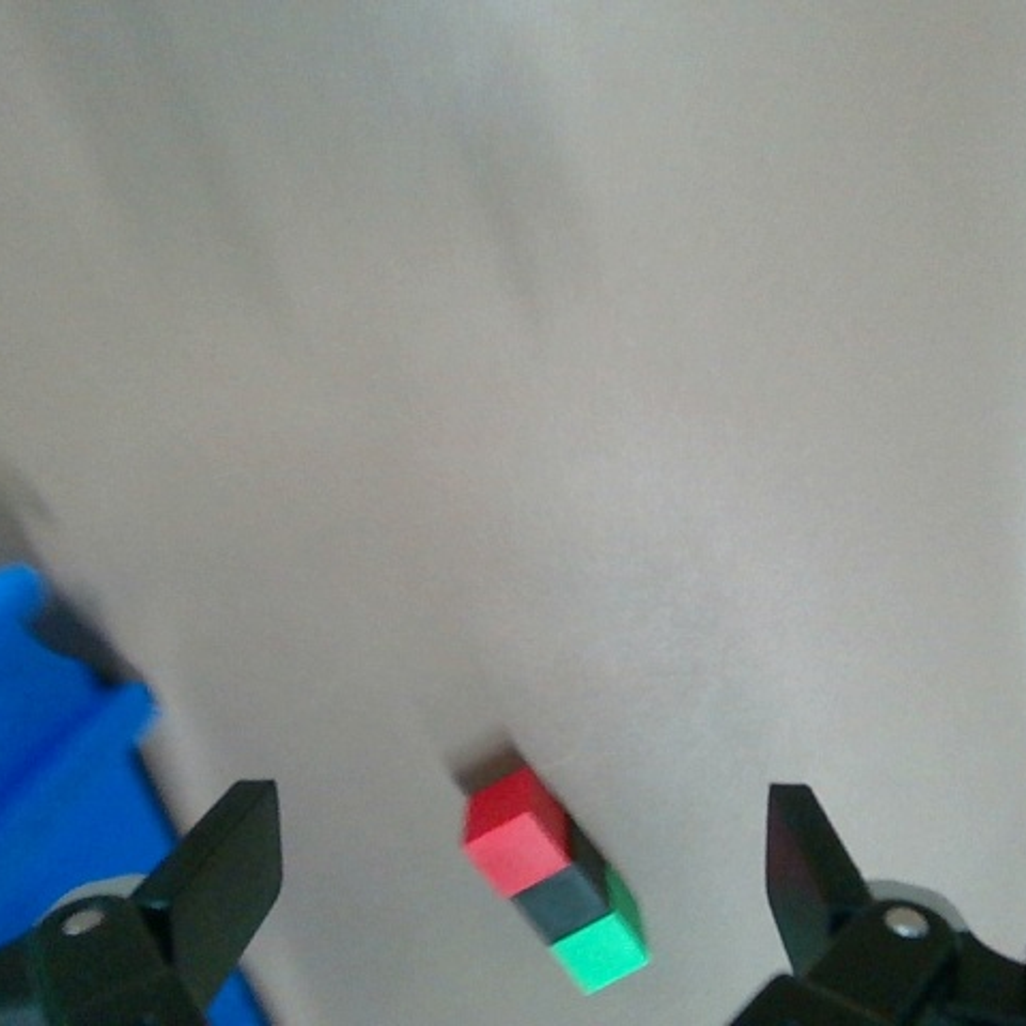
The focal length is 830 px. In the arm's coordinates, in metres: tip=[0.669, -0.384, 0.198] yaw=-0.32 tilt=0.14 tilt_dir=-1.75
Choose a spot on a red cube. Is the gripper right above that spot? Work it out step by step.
Red cube: at (516, 843)
Spot straight below the gripper: (543, 568)
Offset right in the picture ≈ -0.014 m
Offset up in the picture ≈ -0.115 m
Picture right, in the arm's axes = (cos(yaw), sin(yaw)) = (cos(-0.32), sin(-0.32)) = (0.949, -0.315)
Picture up, in the arm's axes = (-sin(yaw), cos(yaw)) = (0.315, 0.949)
Move = offset right · picture right + offset up · picture up = -0.014 · (0.949, -0.315) + (-0.115) · (0.315, 0.949) = (-0.050, -0.105) m
Goal = tip + move = (0.669, -0.384) + (-0.050, -0.105) = (0.619, -0.489) m
Length of the move = √((-0.050)² + (-0.105)²) = 0.116 m
Lined up (within 0.02 m)? 0.116 ≥ 0.02, so no
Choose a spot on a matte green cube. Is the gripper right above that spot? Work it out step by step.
Matte green cube: at (601, 952)
Spot straight below the gripper: (543, 568)
Offset right in the picture ≈ 0.022 m
Offset up in the picture ≈ -0.180 m
Picture right, in the arm's axes = (cos(yaw), sin(yaw)) = (cos(-0.32), sin(-0.32)) = (0.949, -0.315)
Picture up, in the arm's axes = (-sin(yaw), cos(yaw)) = (0.315, 0.949)
Move = offset right · picture right + offset up · picture up = 0.022 · (0.949, -0.315) + (-0.180) · (0.315, 0.949) = (-0.036, -0.178) m
Goal = tip + move = (0.669, -0.384) + (-0.036, -0.178) = (0.633, -0.562) m
Length of the move = √((-0.036)² + (-0.178)²) = 0.182 m
Lined up (within 0.02 m)? 0.182 ≥ 0.02, so no
